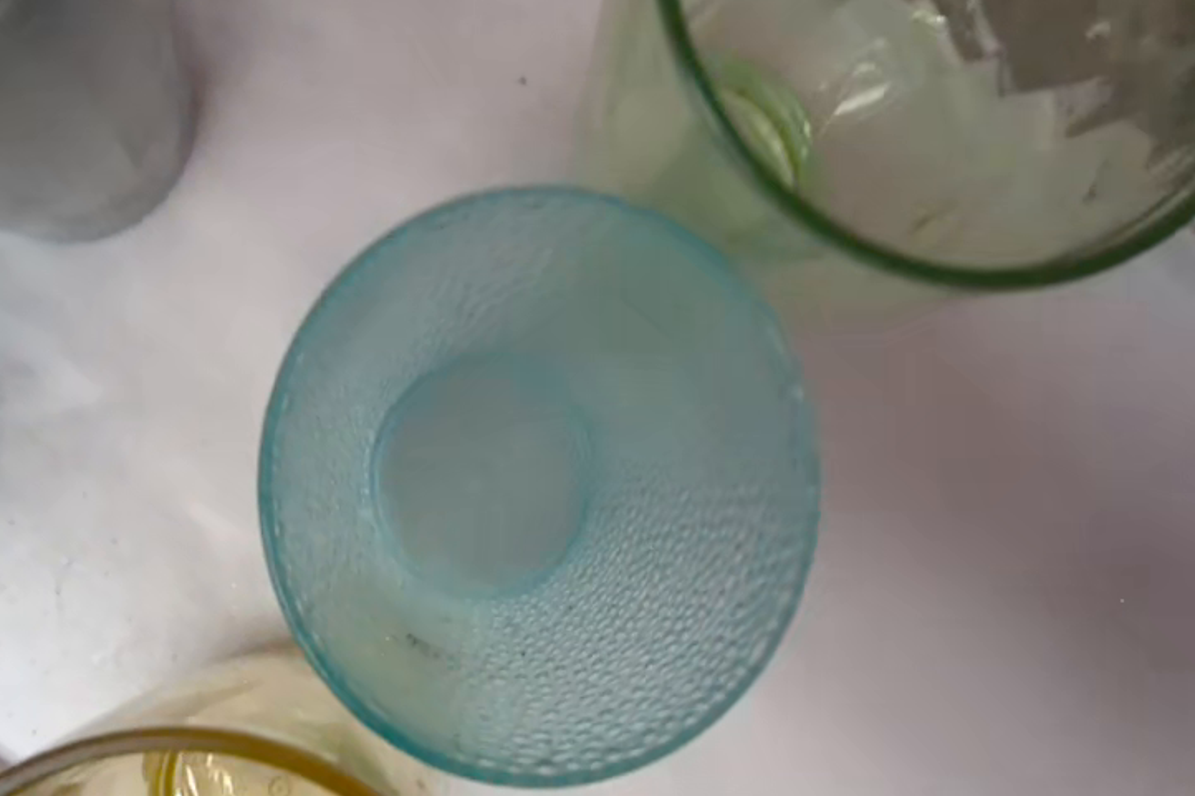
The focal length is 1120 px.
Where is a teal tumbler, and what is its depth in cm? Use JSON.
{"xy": [538, 482], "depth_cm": 15.5}
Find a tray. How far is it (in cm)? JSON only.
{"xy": [1018, 656], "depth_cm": 27.7}
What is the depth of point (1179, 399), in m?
0.28
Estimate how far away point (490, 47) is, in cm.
26.8
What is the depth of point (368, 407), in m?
0.15
